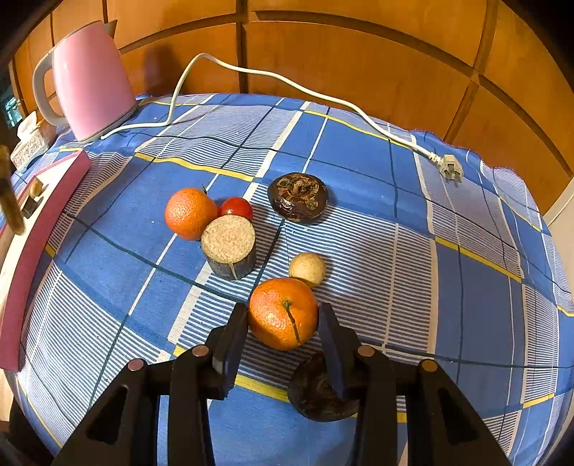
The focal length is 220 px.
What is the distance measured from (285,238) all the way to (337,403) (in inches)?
4.60

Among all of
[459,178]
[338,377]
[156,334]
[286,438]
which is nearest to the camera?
[338,377]

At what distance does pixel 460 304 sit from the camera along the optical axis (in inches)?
5.43

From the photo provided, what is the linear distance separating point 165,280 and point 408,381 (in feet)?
0.51

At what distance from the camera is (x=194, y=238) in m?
0.15

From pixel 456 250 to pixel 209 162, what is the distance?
0.864 ft

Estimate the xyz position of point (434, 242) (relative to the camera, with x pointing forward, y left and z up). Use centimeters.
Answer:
(16.8, -14.0, 0.7)

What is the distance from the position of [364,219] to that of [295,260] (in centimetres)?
7.9

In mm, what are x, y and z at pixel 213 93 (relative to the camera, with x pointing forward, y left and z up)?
(338, 135, 309)

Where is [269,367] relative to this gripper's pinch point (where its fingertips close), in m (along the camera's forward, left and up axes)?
(-0.014, 0.009, -0.032)

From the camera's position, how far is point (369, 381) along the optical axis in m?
0.06

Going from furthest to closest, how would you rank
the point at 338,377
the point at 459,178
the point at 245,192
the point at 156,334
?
the point at 459,178 > the point at 245,192 > the point at 156,334 > the point at 338,377

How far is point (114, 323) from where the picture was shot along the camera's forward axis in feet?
0.39

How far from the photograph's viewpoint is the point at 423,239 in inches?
6.63

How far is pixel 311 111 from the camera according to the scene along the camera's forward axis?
0.860 ft

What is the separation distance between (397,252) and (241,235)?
121 millimetres

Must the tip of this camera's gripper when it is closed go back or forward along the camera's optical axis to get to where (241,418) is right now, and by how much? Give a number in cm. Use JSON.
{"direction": "back", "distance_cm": 3.2}

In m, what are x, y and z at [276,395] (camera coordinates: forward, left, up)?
(0.106, 0.004, -0.084)

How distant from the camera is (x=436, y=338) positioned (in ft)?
0.41

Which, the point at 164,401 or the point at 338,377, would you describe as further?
the point at 164,401

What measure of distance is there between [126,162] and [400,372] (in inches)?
12.37

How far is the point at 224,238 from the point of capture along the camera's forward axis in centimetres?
13.2

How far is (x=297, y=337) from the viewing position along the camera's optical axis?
0.342ft

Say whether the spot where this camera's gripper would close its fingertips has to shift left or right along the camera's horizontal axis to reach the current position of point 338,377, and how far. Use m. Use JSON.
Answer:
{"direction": "right", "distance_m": 0.020}

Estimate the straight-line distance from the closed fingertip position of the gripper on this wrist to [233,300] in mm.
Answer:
34

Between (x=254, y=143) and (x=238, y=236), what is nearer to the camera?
(x=238, y=236)
